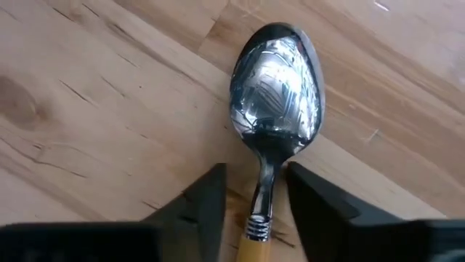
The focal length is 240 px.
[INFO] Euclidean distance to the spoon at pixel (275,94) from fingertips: 4 centimetres.
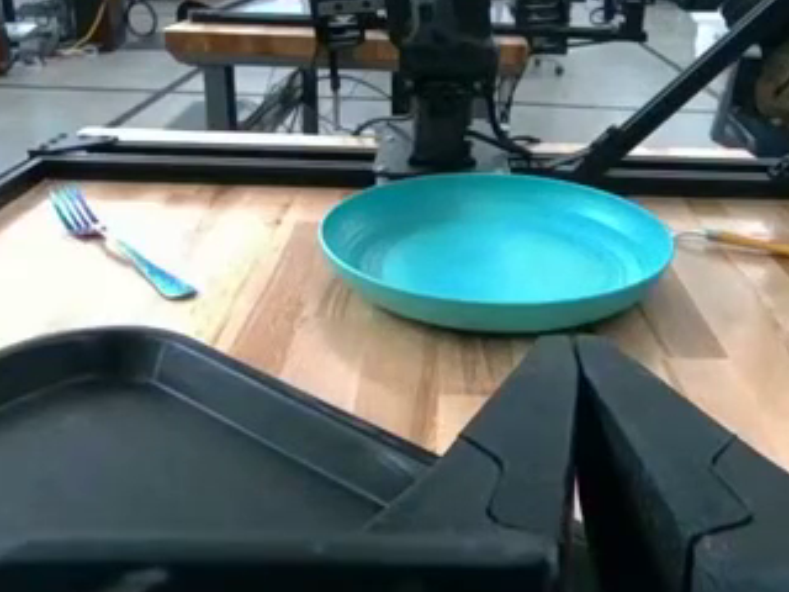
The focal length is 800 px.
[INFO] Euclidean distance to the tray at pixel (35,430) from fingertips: 37 centimetres.
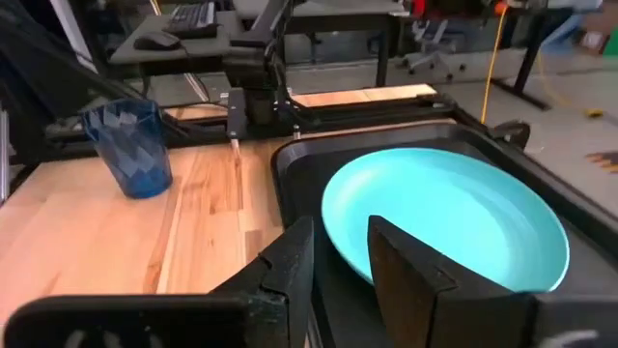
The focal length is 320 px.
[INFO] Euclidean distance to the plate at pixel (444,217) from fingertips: 31 centimetres.
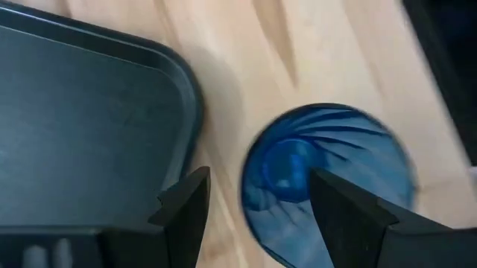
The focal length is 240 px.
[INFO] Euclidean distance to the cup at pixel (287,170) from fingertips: 13 centimetres.
